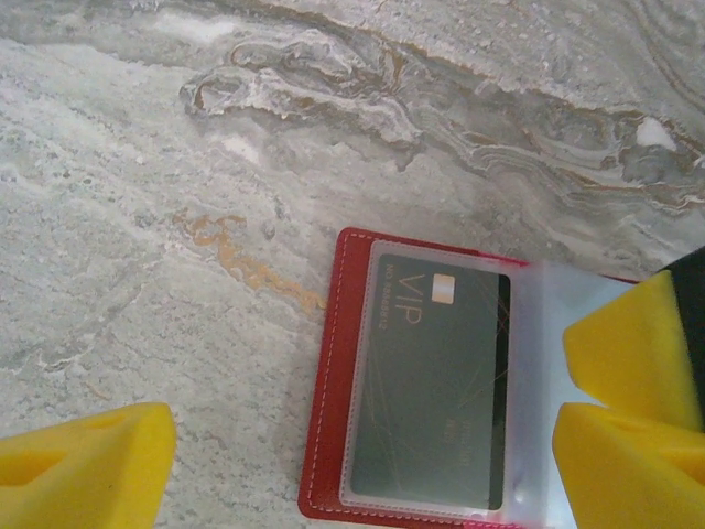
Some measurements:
Question: camera to the spot at (552, 258) distance pls
Round it. Answer in a sentence.
Answer: The photo places the spot at (552, 258) at a depth of 0.19 meters.

Question: Which is the more distant of the spot at (179, 370) and the spot at (549, 17)? Answer in a sentence.
Answer: Comparing the spot at (179, 370) with the spot at (549, 17), the object at greater depth is the spot at (549, 17).

Question: Guess how far the spot at (248, 241) is from the lens. Round it. Answer in a sentence.
Answer: From the lens, the spot at (248, 241) is about 0.17 meters away.

Question: How far is the spot at (642, 376) away from the spot at (549, 17)? Round it. Reply in plain English.
Answer: Straight-line distance, the spot at (642, 376) to the spot at (549, 17): 0.21 meters.

Question: Could you tell me how far apart the spot at (179, 370) and the spot at (248, 241) really are? Round it. Answer in a sentence.
Answer: As the crow flies, the spot at (179, 370) to the spot at (248, 241) is 0.05 meters.

Question: what is distance of the spot at (642, 376) to the camera
Round it. Answer in a sentence.
Answer: The camera depth at the spot at (642, 376) is 0.09 meters.

